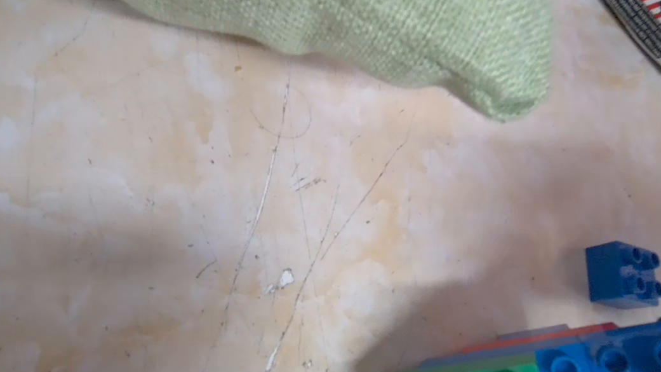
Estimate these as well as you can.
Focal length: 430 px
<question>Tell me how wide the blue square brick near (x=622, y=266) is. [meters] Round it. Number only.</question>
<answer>0.04</answer>
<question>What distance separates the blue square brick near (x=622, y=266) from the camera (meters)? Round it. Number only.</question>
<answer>0.24</answer>
